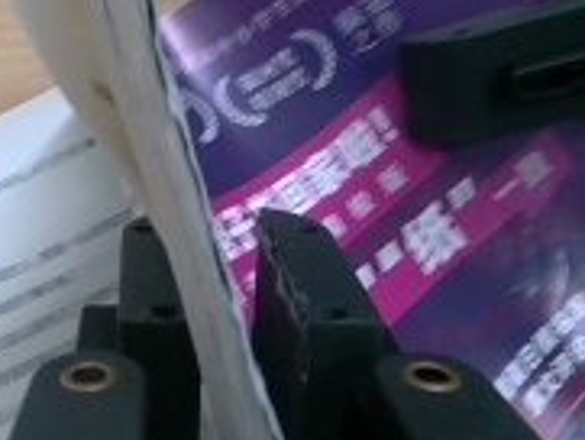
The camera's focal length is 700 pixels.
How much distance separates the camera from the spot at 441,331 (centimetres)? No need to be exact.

16cm

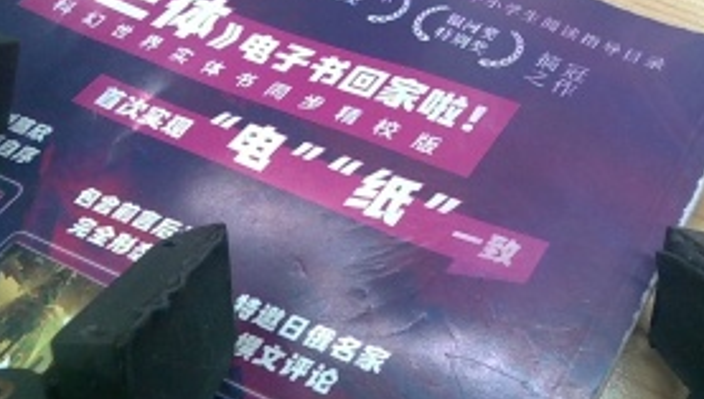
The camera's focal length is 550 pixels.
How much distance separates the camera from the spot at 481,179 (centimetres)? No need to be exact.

11cm

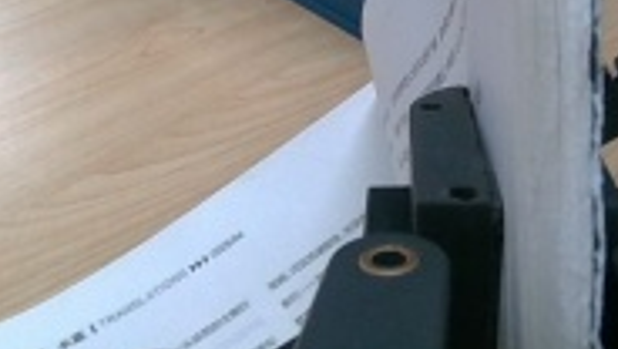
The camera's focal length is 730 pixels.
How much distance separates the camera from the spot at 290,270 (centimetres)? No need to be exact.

24cm

